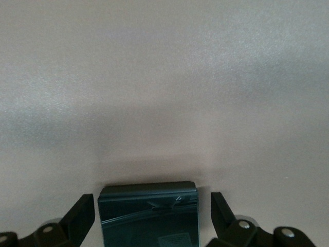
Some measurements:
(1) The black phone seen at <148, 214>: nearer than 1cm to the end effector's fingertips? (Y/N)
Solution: N
